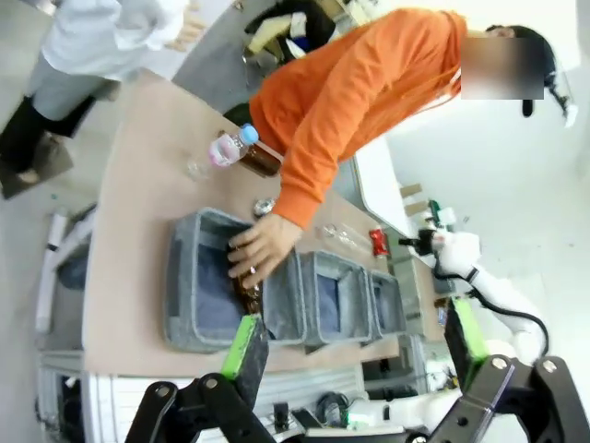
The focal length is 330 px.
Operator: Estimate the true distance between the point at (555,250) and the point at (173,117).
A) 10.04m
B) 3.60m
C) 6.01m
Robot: B)
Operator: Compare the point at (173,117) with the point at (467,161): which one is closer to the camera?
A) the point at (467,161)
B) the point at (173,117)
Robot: B)
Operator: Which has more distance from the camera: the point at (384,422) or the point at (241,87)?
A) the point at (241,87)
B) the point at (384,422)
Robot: A)
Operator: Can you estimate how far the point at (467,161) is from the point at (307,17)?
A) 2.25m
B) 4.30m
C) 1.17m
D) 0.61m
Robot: A)
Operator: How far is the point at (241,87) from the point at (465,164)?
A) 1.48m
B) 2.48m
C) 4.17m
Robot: B)
